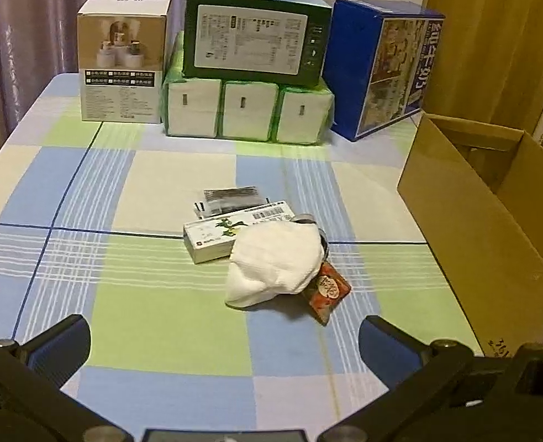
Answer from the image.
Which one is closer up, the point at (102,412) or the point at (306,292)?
The point at (102,412), I think.
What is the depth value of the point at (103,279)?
Roughly 39.5cm.
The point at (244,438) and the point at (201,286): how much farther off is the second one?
The point at (201,286) sits 35.4cm further back.
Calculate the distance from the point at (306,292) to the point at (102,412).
It's about 22.2cm.
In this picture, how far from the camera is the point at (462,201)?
45.0cm, roughly.
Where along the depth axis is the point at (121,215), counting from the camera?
About 47.1cm.
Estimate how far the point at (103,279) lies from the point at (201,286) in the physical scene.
Estimated: 10.2cm.
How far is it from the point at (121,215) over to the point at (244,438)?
44.8cm
